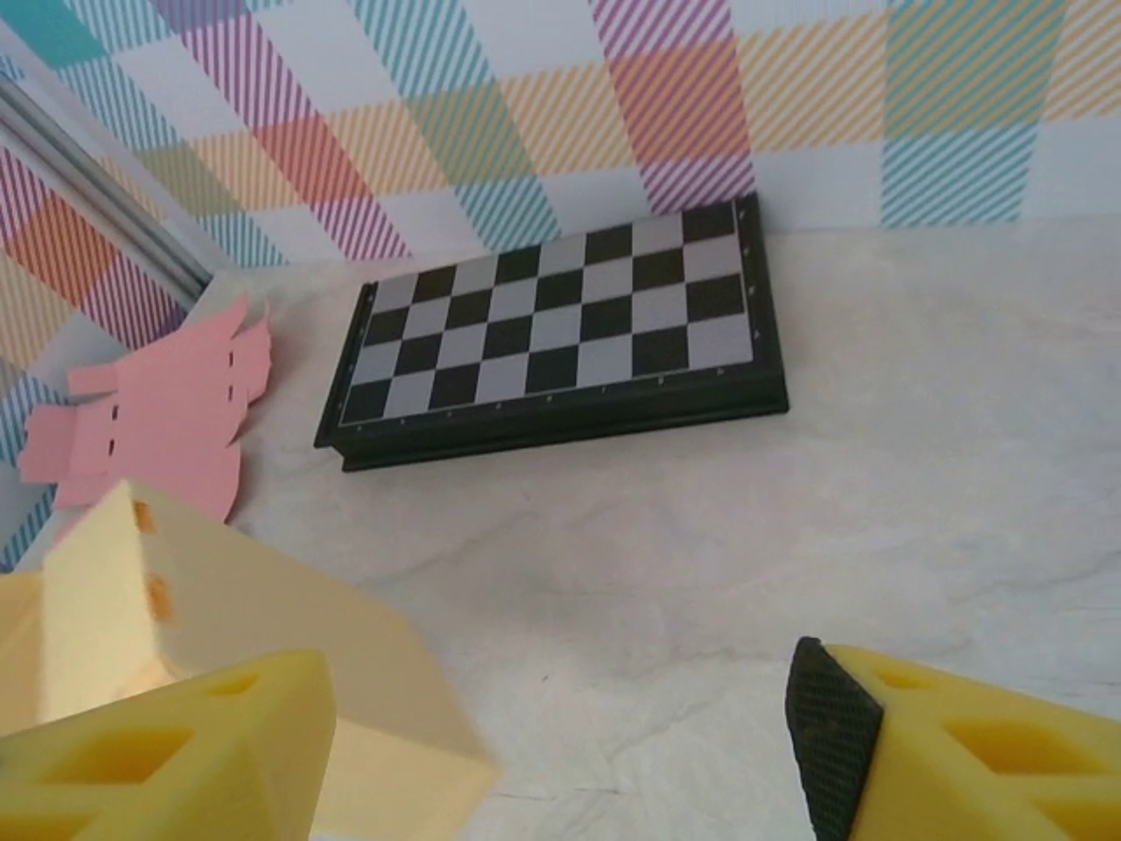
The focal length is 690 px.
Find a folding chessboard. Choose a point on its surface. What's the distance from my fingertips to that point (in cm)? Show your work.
Where the fingertips would meet: at (563, 682), depth ≈ 9.3 cm
Folding chessboard: at (627, 328), depth ≈ 49.8 cm
Ahead = object depth - fingertip depth = 49.8 - 9.3 = 40.5 cm
Right of the fingertips ≈ 5.3 cm
Down from the fingertips ≈ -10.3 cm
Straight-line distance = sqrt(ahead^2 + right^2 + down^2) = sqrt(40.5^2 + 5.3^2 + (-10.3)^2) = 42.1 cm
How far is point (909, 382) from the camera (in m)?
0.442
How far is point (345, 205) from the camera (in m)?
0.675
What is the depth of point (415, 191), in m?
0.630
